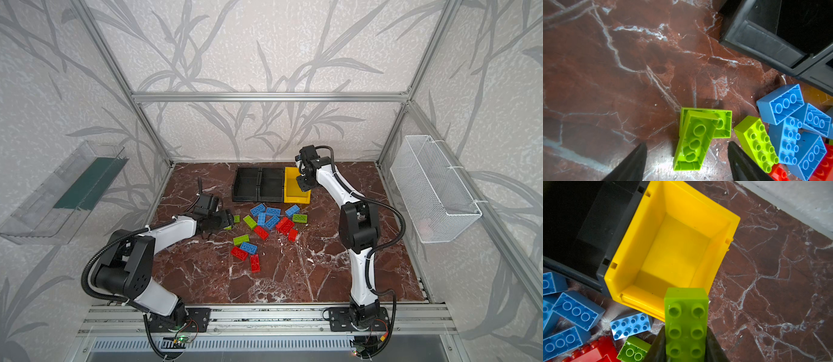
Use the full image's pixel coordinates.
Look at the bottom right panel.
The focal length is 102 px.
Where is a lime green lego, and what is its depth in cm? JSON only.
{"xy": [686, 314], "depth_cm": 7.0}
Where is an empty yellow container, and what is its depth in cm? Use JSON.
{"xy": [631, 246], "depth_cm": 12.5}
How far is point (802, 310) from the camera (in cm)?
23.9
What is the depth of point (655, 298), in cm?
18.6
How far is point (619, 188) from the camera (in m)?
0.188
